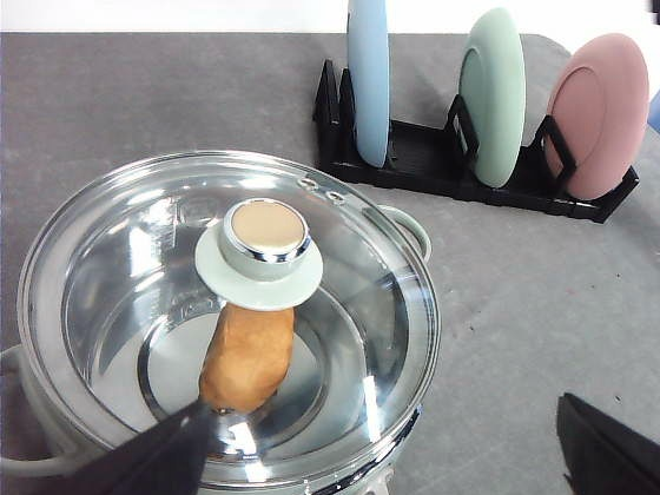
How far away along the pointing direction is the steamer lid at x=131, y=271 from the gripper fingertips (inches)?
9.7 in.
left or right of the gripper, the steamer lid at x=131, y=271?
Left.
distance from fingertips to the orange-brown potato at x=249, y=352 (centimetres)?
23.6 cm.
